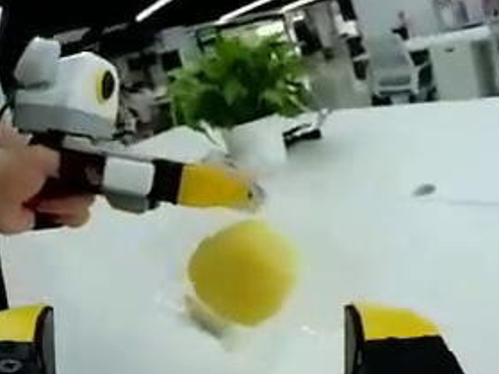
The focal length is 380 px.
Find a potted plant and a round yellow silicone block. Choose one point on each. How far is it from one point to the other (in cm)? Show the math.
Potted plant: pixel (245, 84), depth ≈ 82.6 cm
Round yellow silicone block: pixel (241, 268), depth ≈ 24.6 cm
Difference in the image plane ≈ 23.1 cm
Depth difference = 82.6 − 24.6 = 58.0 cm
Distance = √(difference in the image plane² + depth difference²) = √(23.1² + 58.0²) = 62.4 cm
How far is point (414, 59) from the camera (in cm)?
295.9
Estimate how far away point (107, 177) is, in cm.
23.9
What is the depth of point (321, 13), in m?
5.022
